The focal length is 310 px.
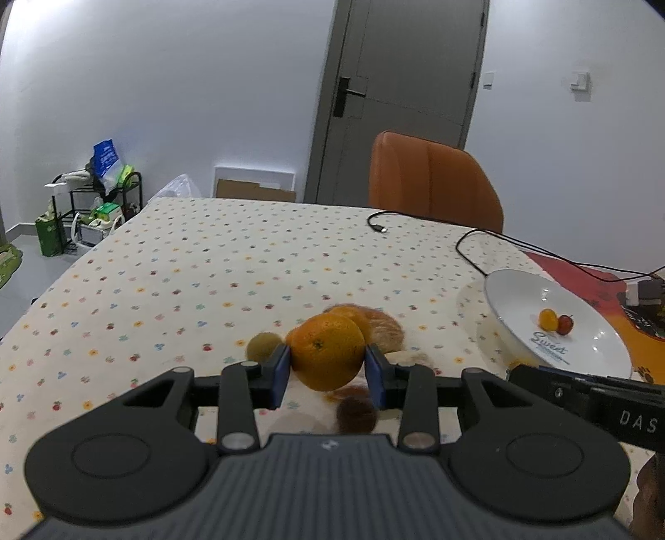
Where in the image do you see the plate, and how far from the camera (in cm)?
(590, 328), 28.4 cm

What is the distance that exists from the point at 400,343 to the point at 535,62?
154.9cm

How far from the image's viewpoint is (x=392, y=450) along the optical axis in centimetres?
5.6

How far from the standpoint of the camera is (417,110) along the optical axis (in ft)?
5.009

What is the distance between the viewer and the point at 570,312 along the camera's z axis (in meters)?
0.313

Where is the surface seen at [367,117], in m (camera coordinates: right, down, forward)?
(0.209, -0.882, 1.533)

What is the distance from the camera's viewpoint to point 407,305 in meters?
0.310

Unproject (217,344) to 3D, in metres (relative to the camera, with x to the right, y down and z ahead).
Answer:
(-0.085, 0.051, 0.221)

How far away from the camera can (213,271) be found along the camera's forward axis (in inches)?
12.03

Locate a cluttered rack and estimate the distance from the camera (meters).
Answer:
(96, 200), 1.392 meters

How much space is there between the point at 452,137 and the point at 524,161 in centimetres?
59.4

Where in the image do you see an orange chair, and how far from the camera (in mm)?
[432,183], 749 mm

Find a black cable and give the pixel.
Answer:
(474,264)

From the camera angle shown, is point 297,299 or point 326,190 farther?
point 326,190

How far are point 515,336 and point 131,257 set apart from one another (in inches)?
15.60

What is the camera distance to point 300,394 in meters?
0.195

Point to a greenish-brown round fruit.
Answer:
[263, 347]

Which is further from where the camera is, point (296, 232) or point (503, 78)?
point (503, 78)

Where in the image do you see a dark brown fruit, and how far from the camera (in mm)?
(355, 413), 181 mm

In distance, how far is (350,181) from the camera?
1.715 meters

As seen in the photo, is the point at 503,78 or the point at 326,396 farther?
the point at 503,78

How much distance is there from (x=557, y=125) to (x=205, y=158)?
69.51 inches

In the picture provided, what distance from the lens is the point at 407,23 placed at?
1250mm
